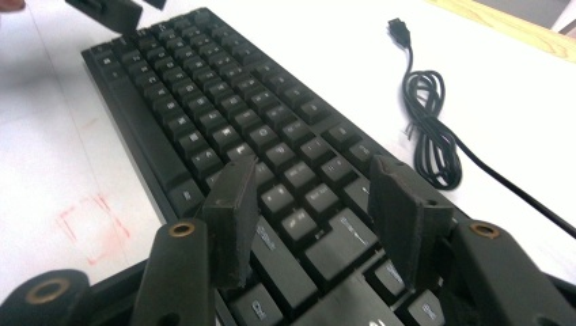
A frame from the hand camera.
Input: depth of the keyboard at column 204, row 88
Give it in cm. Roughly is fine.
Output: Somewhere near 22 cm.
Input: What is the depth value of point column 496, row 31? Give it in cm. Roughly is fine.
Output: Depth: 31 cm.
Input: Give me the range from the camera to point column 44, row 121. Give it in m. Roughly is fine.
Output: Roughly 0.23 m from the viewpoint.
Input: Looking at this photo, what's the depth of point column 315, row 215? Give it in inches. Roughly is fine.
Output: It's 6 in away.
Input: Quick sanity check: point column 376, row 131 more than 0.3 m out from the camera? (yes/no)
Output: no
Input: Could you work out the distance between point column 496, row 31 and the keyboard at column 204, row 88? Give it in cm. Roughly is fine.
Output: About 31 cm.
